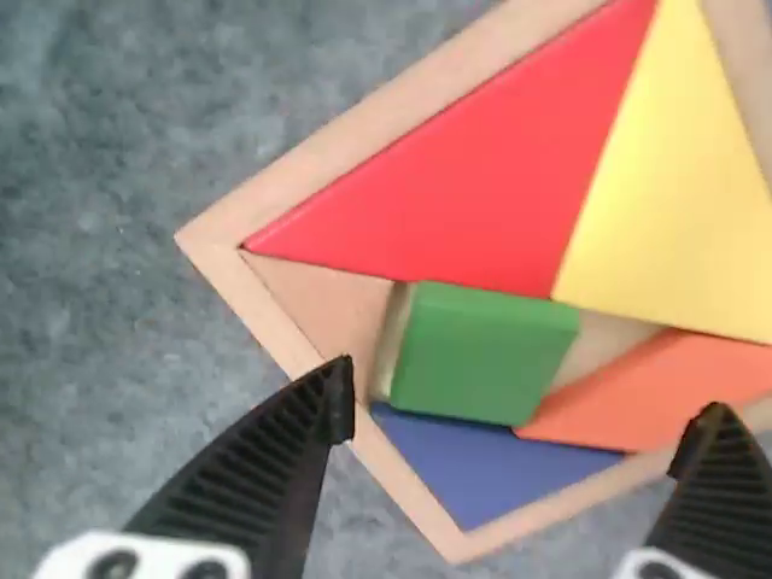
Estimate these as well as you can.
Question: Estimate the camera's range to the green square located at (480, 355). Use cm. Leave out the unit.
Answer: 13.2

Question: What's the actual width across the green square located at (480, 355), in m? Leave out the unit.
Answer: 0.038

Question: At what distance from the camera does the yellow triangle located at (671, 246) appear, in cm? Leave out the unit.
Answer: 12.2

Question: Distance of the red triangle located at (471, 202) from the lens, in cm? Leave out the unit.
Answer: 12.0

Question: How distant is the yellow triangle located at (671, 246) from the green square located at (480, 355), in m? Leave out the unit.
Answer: 0.049

